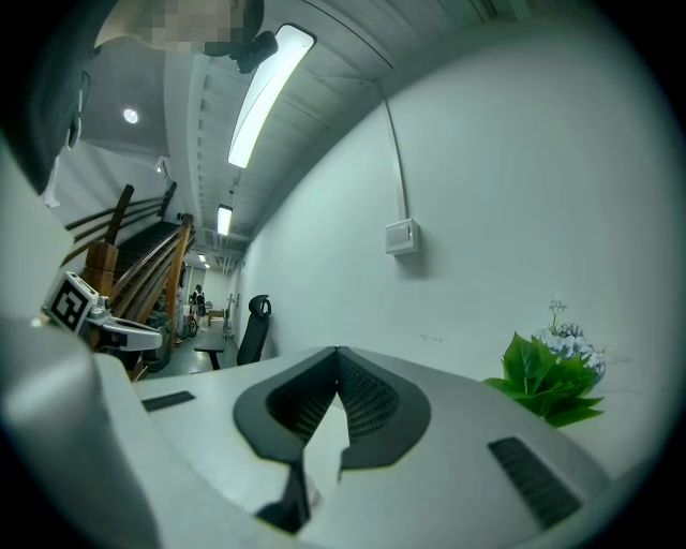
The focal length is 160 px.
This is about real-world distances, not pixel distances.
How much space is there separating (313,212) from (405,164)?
0.638 metres

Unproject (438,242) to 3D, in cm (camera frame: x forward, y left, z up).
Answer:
(37.9, -24.7, 7.7)

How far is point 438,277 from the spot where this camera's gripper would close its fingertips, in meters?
0.360

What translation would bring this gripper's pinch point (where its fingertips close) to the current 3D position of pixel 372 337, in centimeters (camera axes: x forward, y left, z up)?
(38.2, -10.0, -15.4)

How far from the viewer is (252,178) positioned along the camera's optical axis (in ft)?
5.952

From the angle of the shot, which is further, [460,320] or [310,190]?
[310,190]

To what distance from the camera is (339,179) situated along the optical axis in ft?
2.661

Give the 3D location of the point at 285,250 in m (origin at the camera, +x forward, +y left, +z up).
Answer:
(1.258, 0.469, 0.179)

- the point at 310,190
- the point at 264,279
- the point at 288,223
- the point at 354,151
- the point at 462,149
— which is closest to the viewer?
the point at 462,149

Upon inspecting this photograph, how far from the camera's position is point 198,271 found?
390.8cm

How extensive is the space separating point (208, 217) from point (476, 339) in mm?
4200

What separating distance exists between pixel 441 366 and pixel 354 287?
0.374m

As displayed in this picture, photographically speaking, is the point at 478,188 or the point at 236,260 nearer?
the point at 478,188

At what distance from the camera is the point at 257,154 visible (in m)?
1.437

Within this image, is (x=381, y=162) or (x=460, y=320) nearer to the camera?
(x=460, y=320)

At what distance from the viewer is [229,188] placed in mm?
1974

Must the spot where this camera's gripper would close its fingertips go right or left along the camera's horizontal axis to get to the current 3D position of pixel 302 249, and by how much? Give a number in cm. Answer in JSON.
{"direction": "left", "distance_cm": 25.0}

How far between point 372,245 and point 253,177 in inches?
84.19

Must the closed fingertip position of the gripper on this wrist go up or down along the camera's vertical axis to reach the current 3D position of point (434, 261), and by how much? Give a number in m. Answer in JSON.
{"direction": "up", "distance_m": 0.082}

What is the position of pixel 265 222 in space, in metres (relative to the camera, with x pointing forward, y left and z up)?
(2.264, 1.193, 0.764)

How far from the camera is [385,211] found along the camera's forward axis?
533 millimetres

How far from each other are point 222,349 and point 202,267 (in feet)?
14.538

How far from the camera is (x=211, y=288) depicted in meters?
4.048

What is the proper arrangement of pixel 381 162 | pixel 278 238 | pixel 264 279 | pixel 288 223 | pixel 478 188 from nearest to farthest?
pixel 478 188 → pixel 381 162 → pixel 288 223 → pixel 278 238 → pixel 264 279

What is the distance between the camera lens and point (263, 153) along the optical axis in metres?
1.431

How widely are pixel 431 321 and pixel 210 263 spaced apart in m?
5.716

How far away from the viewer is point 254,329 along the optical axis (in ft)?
3.644
